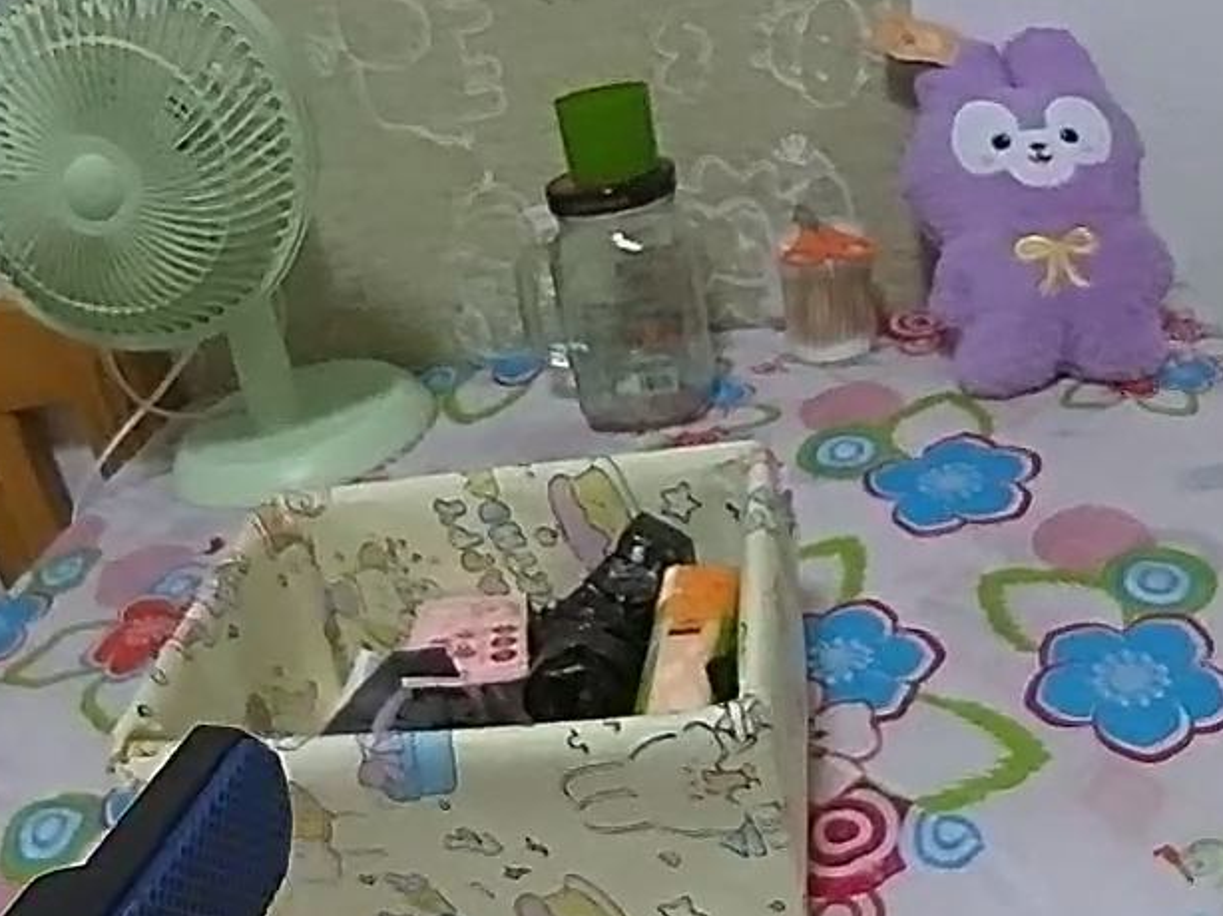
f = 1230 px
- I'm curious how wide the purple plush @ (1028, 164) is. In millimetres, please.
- ~120 millimetres
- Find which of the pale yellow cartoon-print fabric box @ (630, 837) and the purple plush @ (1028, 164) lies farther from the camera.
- the purple plush
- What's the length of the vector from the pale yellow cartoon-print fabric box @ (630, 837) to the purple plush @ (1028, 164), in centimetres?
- ~45.8 centimetres
